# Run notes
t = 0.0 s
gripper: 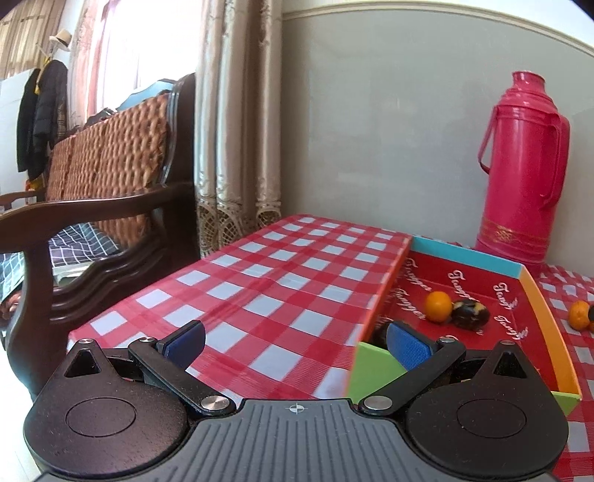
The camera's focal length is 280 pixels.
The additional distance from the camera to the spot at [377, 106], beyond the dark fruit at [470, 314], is 10.7 in.
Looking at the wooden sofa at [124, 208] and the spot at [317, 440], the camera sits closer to the spot at [317, 440].
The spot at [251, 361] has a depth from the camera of 7.7 in.
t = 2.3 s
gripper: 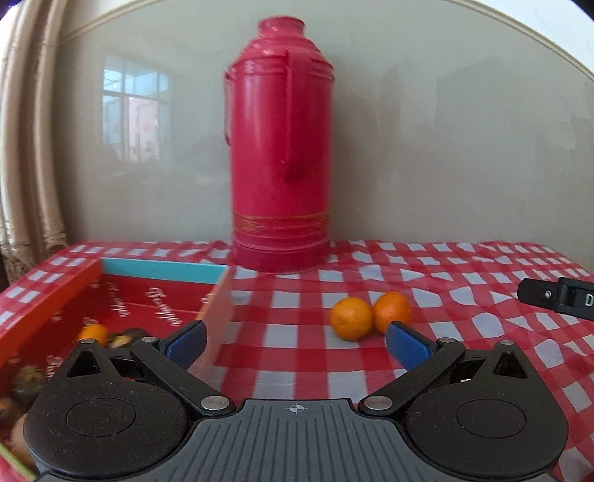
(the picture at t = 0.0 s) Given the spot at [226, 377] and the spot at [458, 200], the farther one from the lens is the spot at [458, 200].
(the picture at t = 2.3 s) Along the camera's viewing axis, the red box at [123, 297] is 10.1 in out.
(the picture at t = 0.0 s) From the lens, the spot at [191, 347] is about 4.4 in away.
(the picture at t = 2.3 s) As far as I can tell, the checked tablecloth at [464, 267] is 13.8 in from the camera.
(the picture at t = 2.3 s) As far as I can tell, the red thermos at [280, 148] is 11.2 in from the camera.
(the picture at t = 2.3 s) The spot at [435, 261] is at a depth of 14.6 in.
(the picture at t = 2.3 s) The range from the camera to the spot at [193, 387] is 2.6 in.
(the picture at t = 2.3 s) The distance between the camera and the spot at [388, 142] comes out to 16.1 in.
